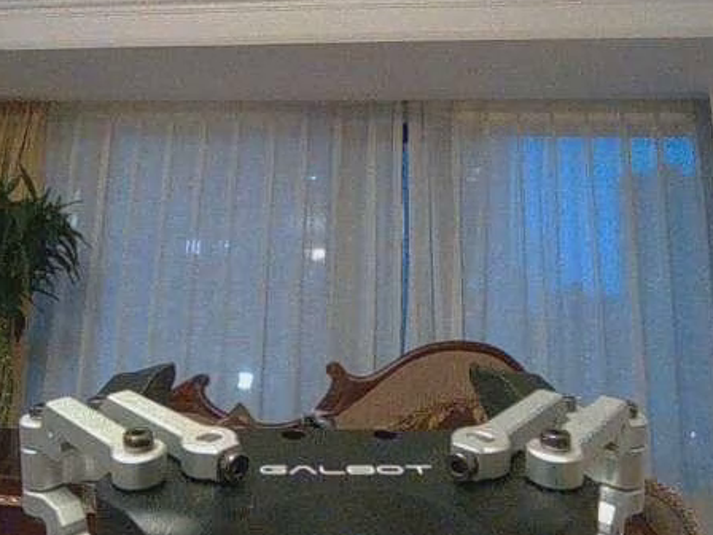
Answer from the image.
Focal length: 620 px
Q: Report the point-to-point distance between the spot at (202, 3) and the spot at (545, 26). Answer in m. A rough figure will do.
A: 1.4 m
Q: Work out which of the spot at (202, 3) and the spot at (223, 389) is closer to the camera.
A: the spot at (202, 3)
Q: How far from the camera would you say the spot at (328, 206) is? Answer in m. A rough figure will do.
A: 3.4 m
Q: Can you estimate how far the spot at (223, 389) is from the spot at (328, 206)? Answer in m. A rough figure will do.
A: 1.1 m
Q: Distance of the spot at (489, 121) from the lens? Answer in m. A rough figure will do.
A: 3.4 m
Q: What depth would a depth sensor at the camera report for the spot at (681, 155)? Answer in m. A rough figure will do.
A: 3.4 m
